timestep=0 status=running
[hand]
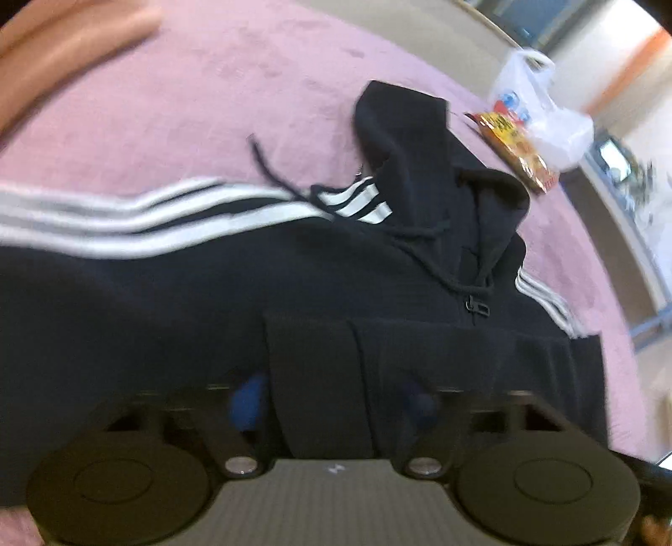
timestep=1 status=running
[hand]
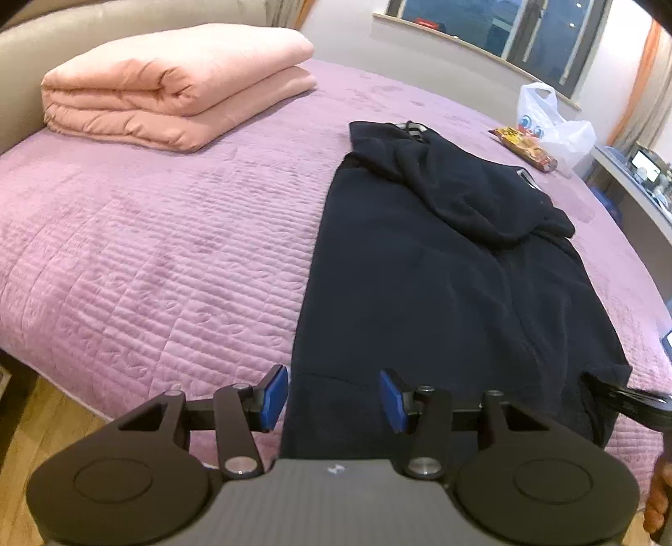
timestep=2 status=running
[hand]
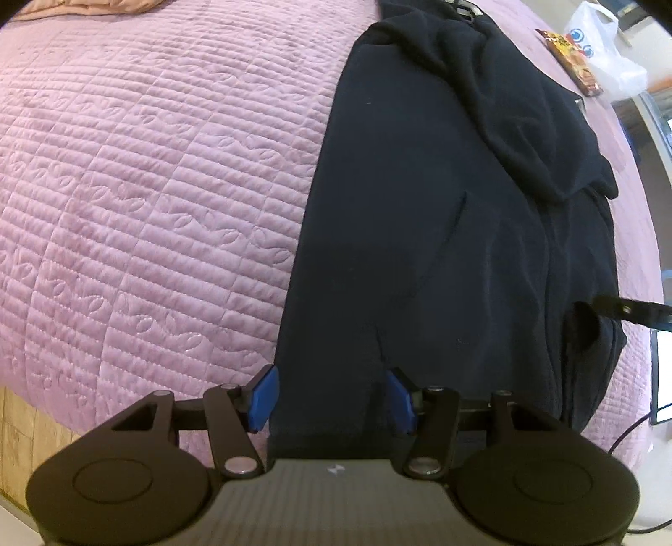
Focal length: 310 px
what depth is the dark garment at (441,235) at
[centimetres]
21.4 centimetres.
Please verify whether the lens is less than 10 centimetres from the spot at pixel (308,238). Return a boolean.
False
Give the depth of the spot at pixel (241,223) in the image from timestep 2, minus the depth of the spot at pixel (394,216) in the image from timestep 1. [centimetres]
-20.4 centimetres.
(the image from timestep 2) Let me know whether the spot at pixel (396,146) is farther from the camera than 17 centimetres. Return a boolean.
True
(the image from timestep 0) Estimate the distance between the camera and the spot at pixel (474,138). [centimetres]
54.9 centimetres.
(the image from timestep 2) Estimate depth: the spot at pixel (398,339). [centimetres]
19.1 centimetres.
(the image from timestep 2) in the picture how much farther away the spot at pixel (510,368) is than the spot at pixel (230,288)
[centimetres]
4.2 centimetres.
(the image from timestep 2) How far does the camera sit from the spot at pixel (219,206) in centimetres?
18.2 centimetres.
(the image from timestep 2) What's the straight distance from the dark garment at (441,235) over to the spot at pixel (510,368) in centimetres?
12.0 centimetres.
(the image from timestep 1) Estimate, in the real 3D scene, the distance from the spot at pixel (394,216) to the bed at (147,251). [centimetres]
29.8 centimetres.
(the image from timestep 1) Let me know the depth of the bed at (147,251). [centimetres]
29.0 centimetres.
